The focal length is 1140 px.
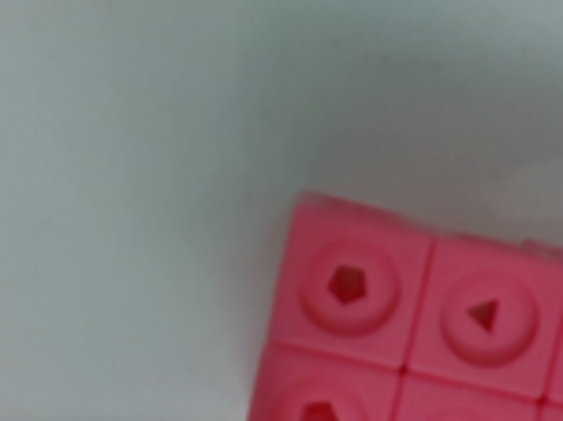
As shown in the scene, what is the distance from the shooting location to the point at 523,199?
0.19 metres

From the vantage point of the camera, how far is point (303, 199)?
0.600 feet

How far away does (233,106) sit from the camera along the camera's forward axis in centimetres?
19.2

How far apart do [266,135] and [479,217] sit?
0.04 metres

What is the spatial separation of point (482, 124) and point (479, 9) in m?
0.02

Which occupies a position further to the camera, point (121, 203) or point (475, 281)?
point (121, 203)

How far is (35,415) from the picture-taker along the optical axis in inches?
7.72

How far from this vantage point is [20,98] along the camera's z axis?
19.3 cm

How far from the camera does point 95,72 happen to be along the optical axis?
7.57 inches

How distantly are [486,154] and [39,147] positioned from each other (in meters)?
0.07

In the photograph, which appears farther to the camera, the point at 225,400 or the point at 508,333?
the point at 225,400

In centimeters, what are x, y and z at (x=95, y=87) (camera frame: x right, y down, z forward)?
(-3.1, -2.1, 19.3)

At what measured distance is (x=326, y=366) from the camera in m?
0.16

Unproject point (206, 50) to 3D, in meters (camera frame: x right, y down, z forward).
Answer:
(-0.012, -0.027, 0.192)

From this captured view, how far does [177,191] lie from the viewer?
193 millimetres

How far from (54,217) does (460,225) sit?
6.8cm

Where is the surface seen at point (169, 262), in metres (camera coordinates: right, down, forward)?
(-0.019, 0.009, 0.194)

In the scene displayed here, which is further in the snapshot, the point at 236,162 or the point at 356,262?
the point at 236,162

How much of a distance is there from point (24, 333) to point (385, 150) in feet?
0.22

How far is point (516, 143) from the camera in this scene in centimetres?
19.1

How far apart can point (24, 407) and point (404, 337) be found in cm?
7.4
